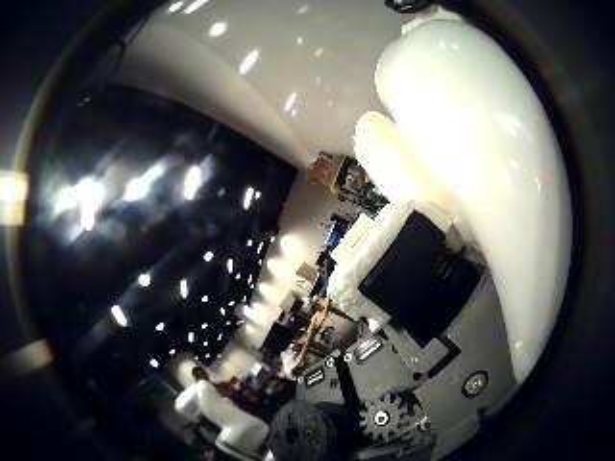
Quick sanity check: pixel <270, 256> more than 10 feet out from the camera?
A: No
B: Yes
B
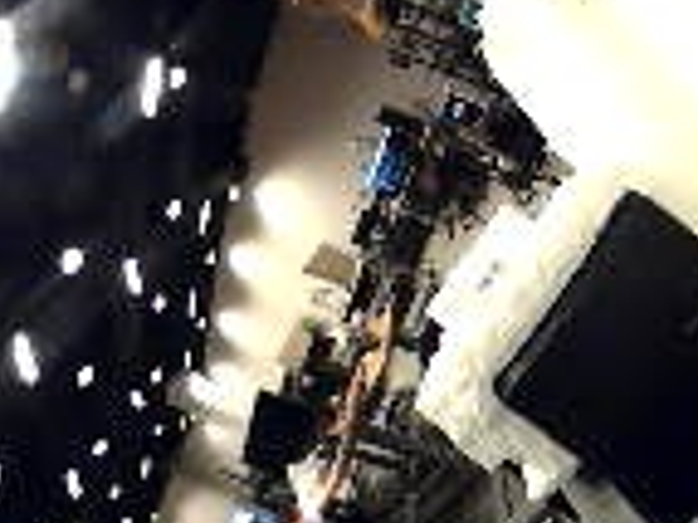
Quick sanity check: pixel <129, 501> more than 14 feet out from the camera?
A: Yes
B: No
A
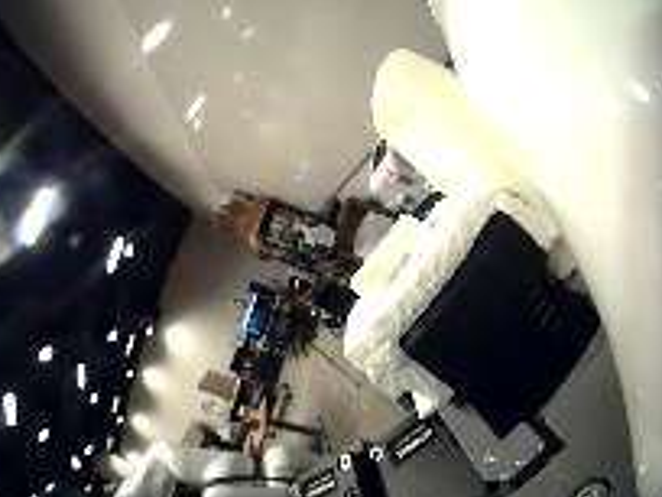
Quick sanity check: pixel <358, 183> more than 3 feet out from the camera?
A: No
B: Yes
B
